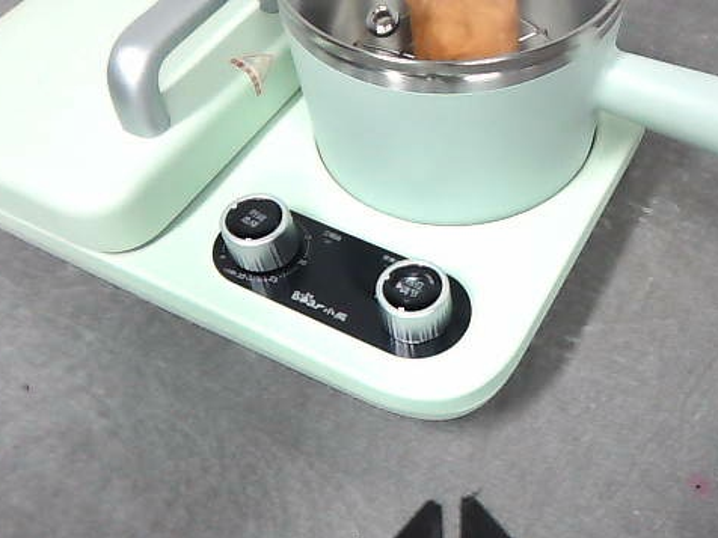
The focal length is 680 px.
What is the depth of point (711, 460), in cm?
33.2
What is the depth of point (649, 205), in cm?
41.8
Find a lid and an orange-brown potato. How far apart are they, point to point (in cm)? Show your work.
Lid: pixel (49, 158), depth ≈ 32.5 cm
Orange-brown potato: pixel (451, 29), depth ≈ 30.2 cm
Offset in the image plane ≈ 19.8 cm
Depth offset = 32.5 − 30.2 = 2.3 cm
Straight-line distance = √(offset in the image plane² + depth offset²) = √(19.8² + 2.3²) = 19.9 cm
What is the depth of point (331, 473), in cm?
33.4
